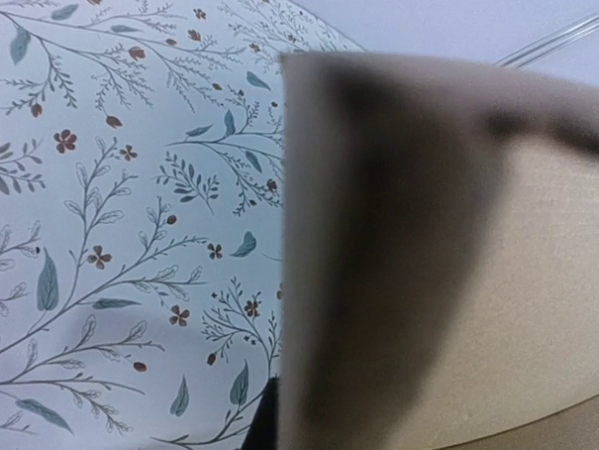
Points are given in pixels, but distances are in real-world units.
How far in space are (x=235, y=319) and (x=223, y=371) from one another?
3.8cm

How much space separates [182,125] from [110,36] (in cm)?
10.3

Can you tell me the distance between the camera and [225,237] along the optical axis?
0.805ft

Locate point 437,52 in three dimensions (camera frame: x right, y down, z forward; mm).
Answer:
(292, -362, 609)

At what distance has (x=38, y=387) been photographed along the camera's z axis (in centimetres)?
12.7

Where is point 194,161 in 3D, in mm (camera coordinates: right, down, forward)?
(-80, -49, 246)

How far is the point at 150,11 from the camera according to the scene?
253mm

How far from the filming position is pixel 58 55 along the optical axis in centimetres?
18.2

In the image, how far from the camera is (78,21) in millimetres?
198

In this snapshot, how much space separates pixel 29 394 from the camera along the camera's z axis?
122 mm

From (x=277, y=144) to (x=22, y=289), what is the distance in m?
0.25

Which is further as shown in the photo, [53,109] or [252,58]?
[252,58]

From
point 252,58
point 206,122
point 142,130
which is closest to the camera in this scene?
point 142,130

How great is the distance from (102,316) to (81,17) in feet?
0.77

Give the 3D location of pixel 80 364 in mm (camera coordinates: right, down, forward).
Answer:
(-120, 78, 149)

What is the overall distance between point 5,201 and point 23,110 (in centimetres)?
6.3

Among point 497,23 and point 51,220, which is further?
point 497,23

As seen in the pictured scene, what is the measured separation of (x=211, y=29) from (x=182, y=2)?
0.147 ft

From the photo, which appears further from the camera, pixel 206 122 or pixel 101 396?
pixel 206 122

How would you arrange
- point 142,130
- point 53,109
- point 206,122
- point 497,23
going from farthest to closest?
point 497,23, point 206,122, point 142,130, point 53,109

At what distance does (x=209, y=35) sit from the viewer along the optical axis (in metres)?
0.30

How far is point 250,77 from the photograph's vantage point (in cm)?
32.2

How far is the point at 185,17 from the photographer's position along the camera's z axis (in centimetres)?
28.2
